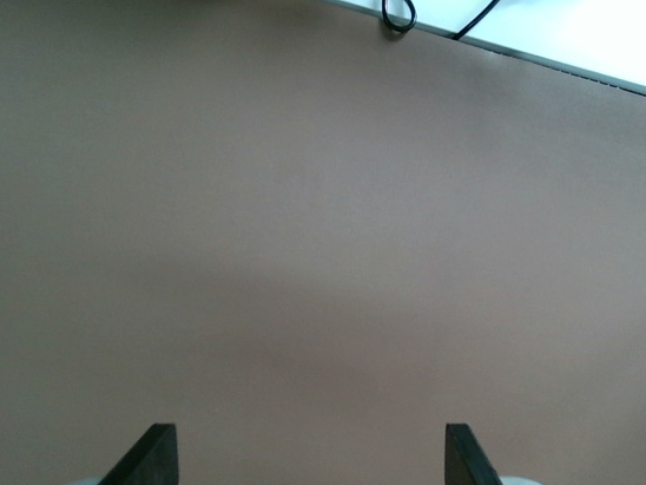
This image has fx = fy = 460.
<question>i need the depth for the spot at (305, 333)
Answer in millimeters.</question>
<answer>It's about 548mm away.</answer>
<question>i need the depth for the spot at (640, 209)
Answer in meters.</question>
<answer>I'd estimate 0.544m.</answer>
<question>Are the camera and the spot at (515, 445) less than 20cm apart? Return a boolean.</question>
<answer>False</answer>
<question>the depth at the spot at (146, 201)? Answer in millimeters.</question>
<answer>553mm.</answer>
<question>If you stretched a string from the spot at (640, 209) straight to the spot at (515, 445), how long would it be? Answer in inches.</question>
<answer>My estimate is 12.9in.</answer>
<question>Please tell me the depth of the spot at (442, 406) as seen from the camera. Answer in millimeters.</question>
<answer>The depth is 544mm.</answer>
